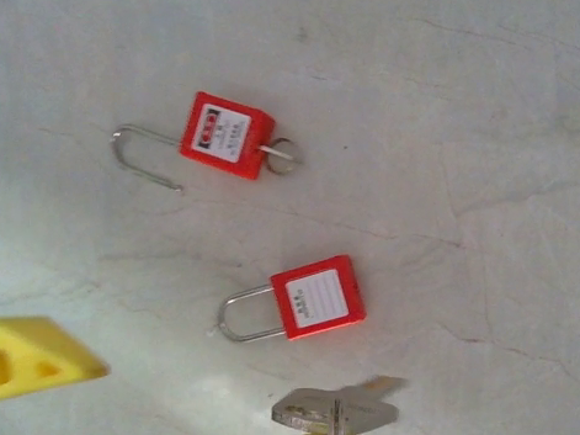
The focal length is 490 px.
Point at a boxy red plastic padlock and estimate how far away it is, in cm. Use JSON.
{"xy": [317, 295], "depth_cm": 27.0}
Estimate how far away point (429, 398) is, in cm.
27.9
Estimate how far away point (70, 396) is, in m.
0.338
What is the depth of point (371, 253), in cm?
28.2
